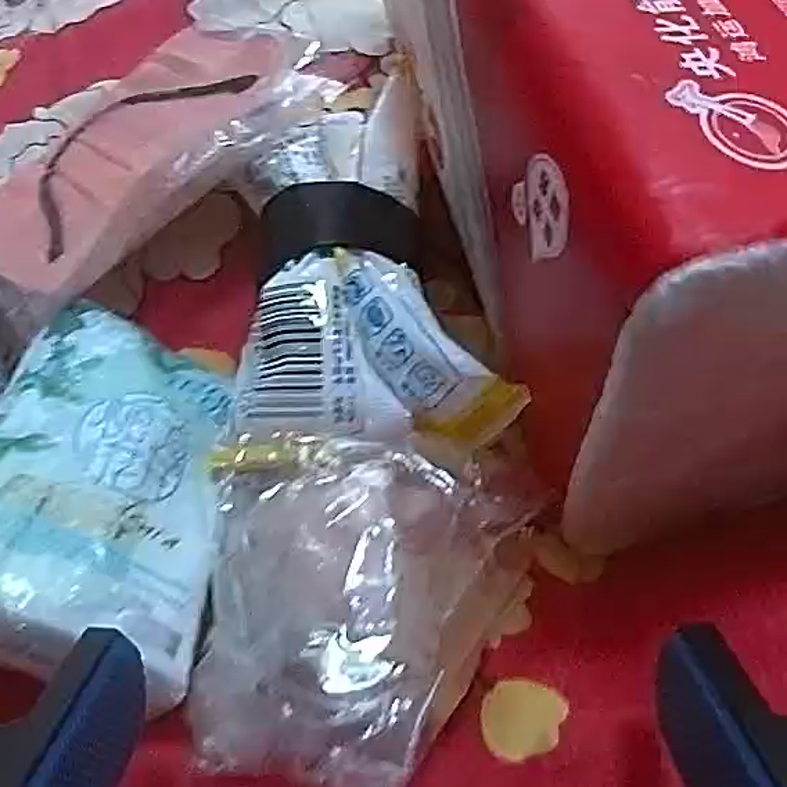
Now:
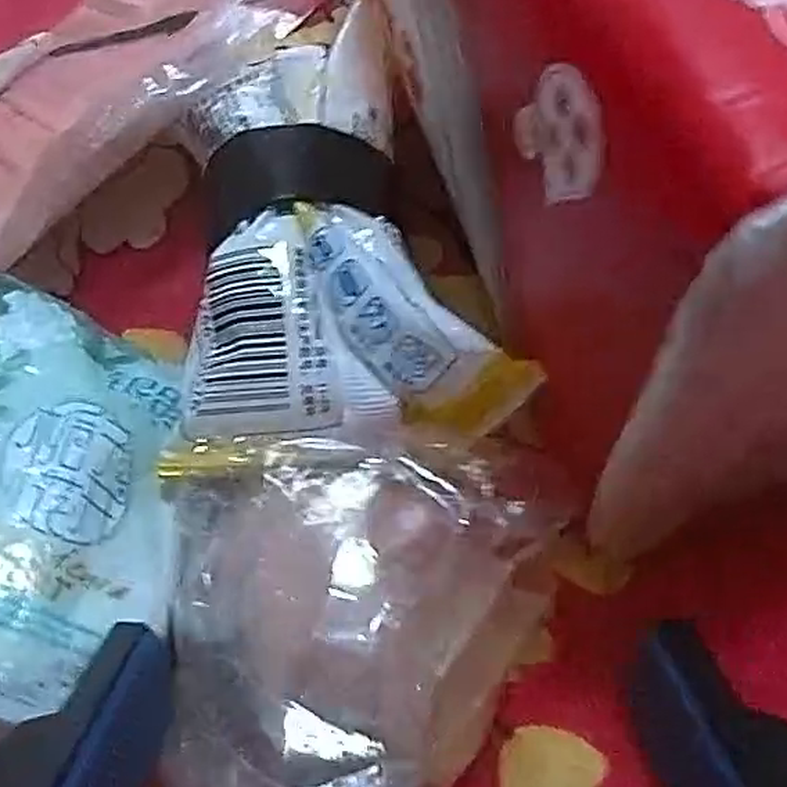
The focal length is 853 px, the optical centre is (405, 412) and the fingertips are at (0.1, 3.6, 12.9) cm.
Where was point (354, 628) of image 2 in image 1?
[373, 590]
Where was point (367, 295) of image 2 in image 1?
[390, 327]
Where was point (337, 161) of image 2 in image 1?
[370, 214]
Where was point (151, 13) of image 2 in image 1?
[217, 73]
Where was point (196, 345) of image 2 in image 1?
[245, 361]
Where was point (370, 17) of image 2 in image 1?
[403, 89]
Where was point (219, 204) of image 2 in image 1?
[270, 245]
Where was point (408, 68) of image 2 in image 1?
[432, 137]
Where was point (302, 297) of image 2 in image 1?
[337, 325]
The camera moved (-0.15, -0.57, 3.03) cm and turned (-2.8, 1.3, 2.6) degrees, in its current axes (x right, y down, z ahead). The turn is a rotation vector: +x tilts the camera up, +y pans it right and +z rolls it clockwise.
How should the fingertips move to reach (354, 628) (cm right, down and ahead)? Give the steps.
Match in image 1: (373, 590)
Lens distortion: small
With the camera's turn undone = (373, 590) rotated by (2.8, -1.3, -2.6) degrees = (361, 549)
Parallax in y = 549 − 628 = -79 px
Pixels from centre = 549 − 412 = 137 px
Depth = (focal length × move down − pixels from centre × move ahead) ÷ parallax = (853 × (-0.57) − 137 × 3.03) ÷ (-79) = (-486.21 − 415.11) ÷ (-79) = -901.32 ÷ (-79) = 11.4 cm
Right of the camera = (x − centre x) × depth ÷ focal length = (354 − 405) × 11.4 ÷ 853 = -0.7 cm
Down from the camera = (y − centre y) × depth ÷ focal length = (628 − 412) × 11.4 ÷ 853 = 2.9 cm
Offset = (right, down, depth) − fingertips = (-0.7, 2.9, 11.4) − (0.1, 3.6, 12.9) = (-0.8, -0.7, -1.5) cm
Between the fingers? maybe
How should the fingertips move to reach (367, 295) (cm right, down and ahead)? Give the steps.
Match in image 1: (390, 327)
Lens distortion: small
With the camera's turn undone = (390, 327) rotated by (2.8, -1.3, -2.6) degrees = (366, 286)
Parallax in y = 286 − 295 = -9 px, too small to triangulate
Estimated depth ≈ 13.4 cm
Right of the camera = (x − centre x) × depth ÷ focal length = (367 − 405) × 13.4 ÷ 853 = -0.6 cm
Down from the camera = (y − centre y) × depth ÷ focal length = (295 − 412) × 13.4 ÷ 853 = -1.8 cm
Offset = (right, down, depth) − fingertips = (-0.6, -1.8, 13.4) − (0.1, 3.6, 12.9) = (-0.7, -5.4, 0.5) cm
Between the fingers? no
